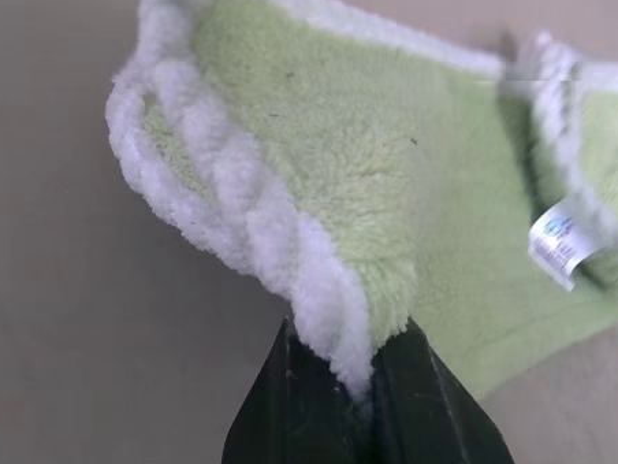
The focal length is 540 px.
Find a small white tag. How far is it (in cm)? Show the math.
Position in the image: (561, 241)
Edges: (537, 220), (580, 263)
Apparent size = √((580 - 537)² + (263 - 220)²) = 61 px
Physical size ≈ 2.2 cm
Depth = focal length · physical size / apparent size = 540 · 2.2 / 61 = 19.5 cm
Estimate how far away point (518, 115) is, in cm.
19.2
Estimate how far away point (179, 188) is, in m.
0.084
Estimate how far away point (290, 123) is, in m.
0.094
